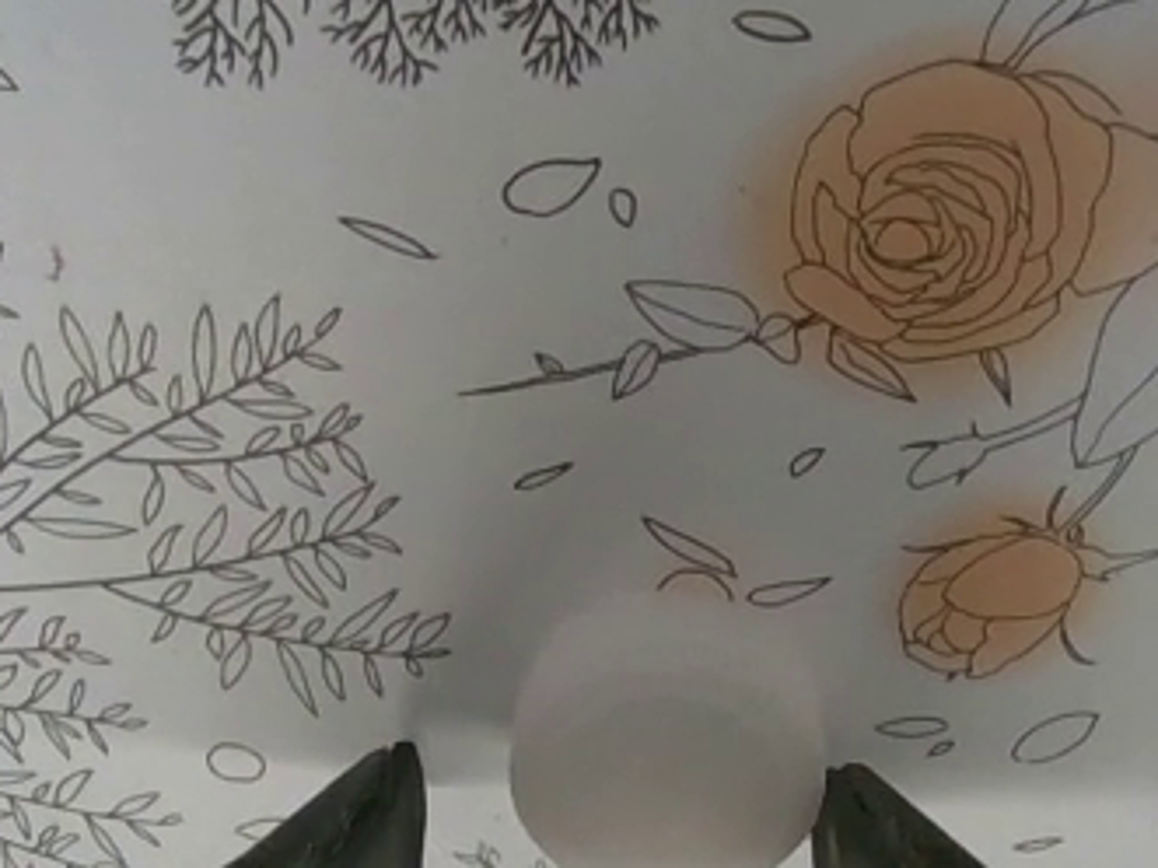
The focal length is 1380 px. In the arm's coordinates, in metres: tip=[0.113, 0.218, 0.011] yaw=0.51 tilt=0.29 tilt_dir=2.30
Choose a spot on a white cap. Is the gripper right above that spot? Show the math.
White cap: pixel (666, 747)
Going straight down, the gripper lands at: (617, 787)
Error right in the picture ≈ 0.006 m
Error up in the picture ≈ 0.010 m
Picture right, in the arm's axes = (cos(yaw), sin(yaw)) = (cos(0.51), sin(0.51)) = (0.873, 0.488)
Picture up, in the arm's axes = (-sin(yaw), cos(yaw)) = (-0.488, 0.873)
Move = error right · picture right + error up · picture up = 0.006 · (0.873, 0.488) + 0.010 · (-0.488, 0.873) = (0.000, 0.012) m
New position = tip + move = (0.113, 0.218) + (0.000, 0.012) = (0.113, 0.230) m
Distance to move = √(0.000² + 0.012²) = 0.012 m
Lined up (within 0.02 m)? 0.012 < 0.02, so yes
